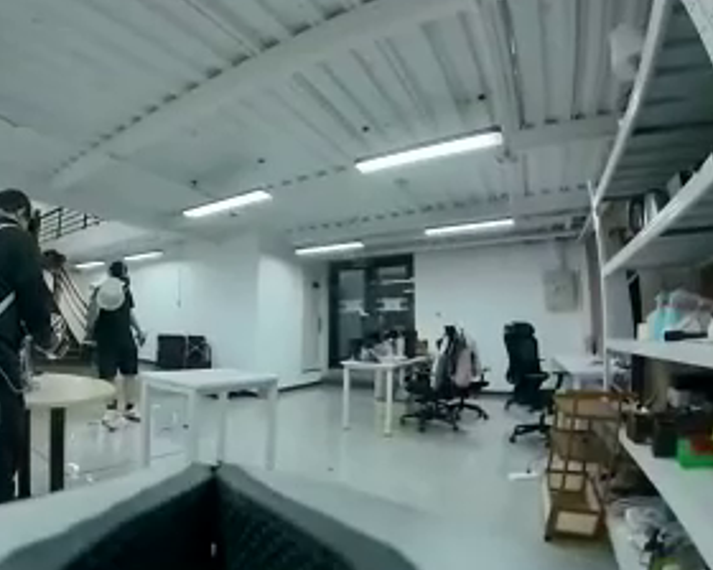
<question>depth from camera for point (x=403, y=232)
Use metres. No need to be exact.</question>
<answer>5.7 meters</answer>
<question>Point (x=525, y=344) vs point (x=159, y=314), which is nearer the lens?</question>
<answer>Point (x=525, y=344)</answer>
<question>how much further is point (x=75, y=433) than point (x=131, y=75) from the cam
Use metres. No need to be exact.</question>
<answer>0.6 meters</answer>
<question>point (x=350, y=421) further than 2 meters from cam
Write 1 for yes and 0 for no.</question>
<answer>1</answer>
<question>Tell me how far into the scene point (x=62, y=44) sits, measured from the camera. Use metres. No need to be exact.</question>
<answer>1.7 meters</answer>
